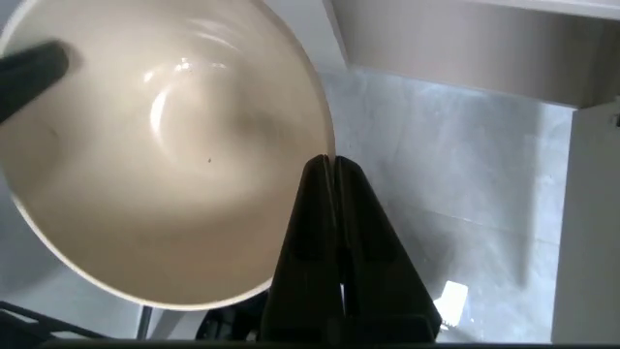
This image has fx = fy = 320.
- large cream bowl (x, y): column 166, row 144
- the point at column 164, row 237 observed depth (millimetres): 187
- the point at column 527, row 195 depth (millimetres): 670
